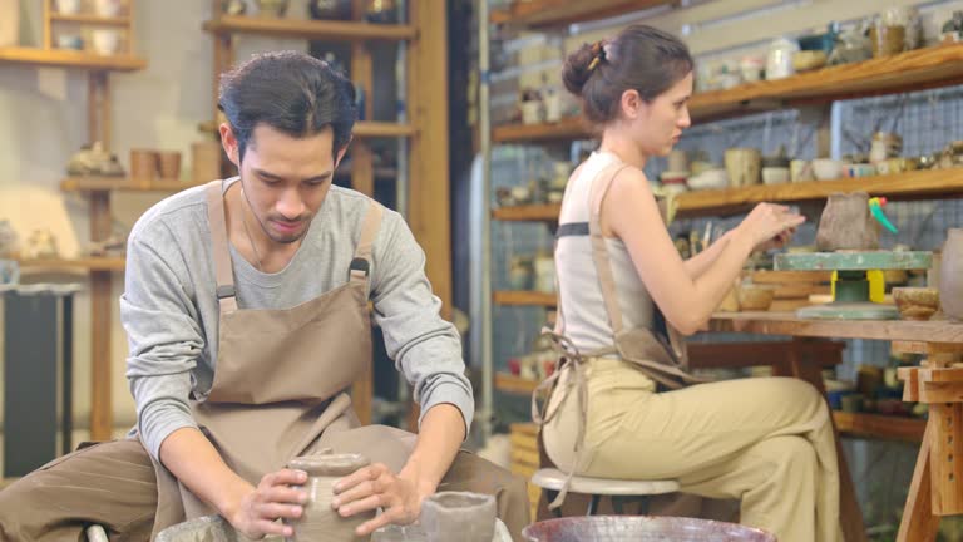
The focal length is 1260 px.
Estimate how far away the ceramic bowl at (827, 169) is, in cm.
379.1
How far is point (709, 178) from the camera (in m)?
4.324
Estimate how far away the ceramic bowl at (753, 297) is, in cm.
333.0
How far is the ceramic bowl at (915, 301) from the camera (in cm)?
269.1
